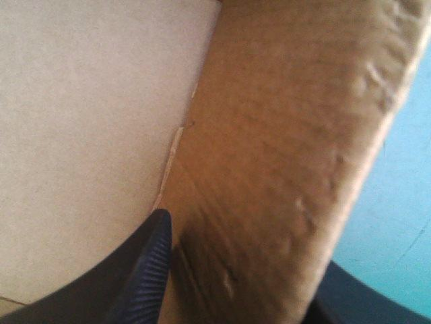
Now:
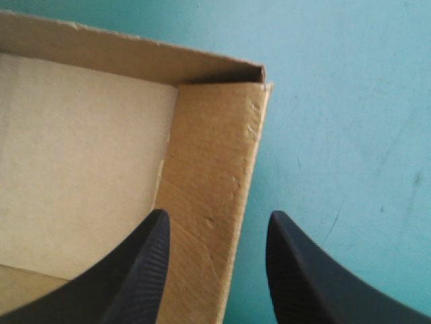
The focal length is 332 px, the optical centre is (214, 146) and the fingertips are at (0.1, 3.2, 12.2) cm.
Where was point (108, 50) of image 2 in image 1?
out of view
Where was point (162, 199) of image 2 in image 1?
[170, 193]
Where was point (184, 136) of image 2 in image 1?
[215, 88]
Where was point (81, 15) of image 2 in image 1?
out of view
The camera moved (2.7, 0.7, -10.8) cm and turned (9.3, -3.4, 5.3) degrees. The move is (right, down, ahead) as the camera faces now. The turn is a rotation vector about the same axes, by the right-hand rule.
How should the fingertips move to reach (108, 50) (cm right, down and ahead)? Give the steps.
In image 1: out of view, so can't triangulate
Depth ≈ 20.7 cm
Right of the camera = (x − centre x) × depth ÷ focal length = (108 − 214) × 20.7 ÷ 332 = -6.6 cm
Down from the camera = (y − centre y) × depth ÷ focal length = (50 − 146) × 20.7 ÷ 332 = -6.0 cm
Offset = (right, down, depth) − fingertips = (-6.6, -6.0, 20.7) − (0.1, 3.2, 12.2) = (-6.7, -9.2, 8.5) cm
Between the fingers? no
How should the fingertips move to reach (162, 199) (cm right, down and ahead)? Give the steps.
In image 1: (170, 193)
Lens distortion: small
Without the rotation = (170, 193) rotated by (-9.3, 3.4, -5.3) degrees = (196, 252)
Shift in y = 252 − 199 = 53 px
Pixels from centre = 252 − 146 = 106 px
Depth = (focal length × move down − pixels from centre × move ahead) ÷ shift = (332 × 0.7 − 106 × (-10.8)) ÷ 53 = (232.4 − (-1144.8)) ÷ 53 = 1377.2 ÷ 53 = 26.0 cm
Right of the camera = (x − centre x) × depth ÷ focal length = (162 − 214) × 26.0 ÷ 332 = -4.1 cm
Down from the camera = (y − centre y) × depth ÷ focal length = (199 − 146) × 26.0 ÷ 332 = 4.2 cm
Offset = (right, down, depth) − fingertips = (-4.1, 4.2, 26.0) − (0.1, 3.2, 12.2) = (-4.2, 1.0, 13.8) cm
Between the fingers? no
